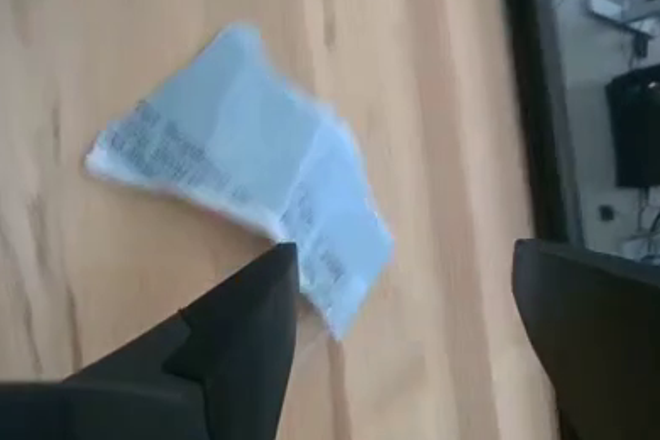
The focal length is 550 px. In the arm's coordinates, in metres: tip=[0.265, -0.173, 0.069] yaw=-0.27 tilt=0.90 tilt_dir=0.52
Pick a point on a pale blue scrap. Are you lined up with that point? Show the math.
Pale blue scrap: pixel (239, 173)
Going straight down, the gripper lands at: (216, 272)
Offset right in the image ≈ 0.000 m
Offset up in the image ≈ 0.029 m
Image right, in the arm's axes = (cos(yaw), sin(yaw)) = (cos(-0.27), sin(-0.27)) = (0.964, -0.267)
Image up, in the arm's axes = (-sin(yaw), cos(yaw)) = (0.267, 0.964)
Move = offset right × image right + offset up × image up = 0.000 × (0.964, -0.267) + 0.029 × (0.267, 0.964) = (0.008, 0.028) m
Target = tip + move = (0.265, -0.173) + (0.008, 0.028) = (0.273, -0.145) m
Length of the move = √(0.008² + 0.028²) = 0.029 m
Lined up (within 0.02 m)? 0.029 ≥ 0.02, so no
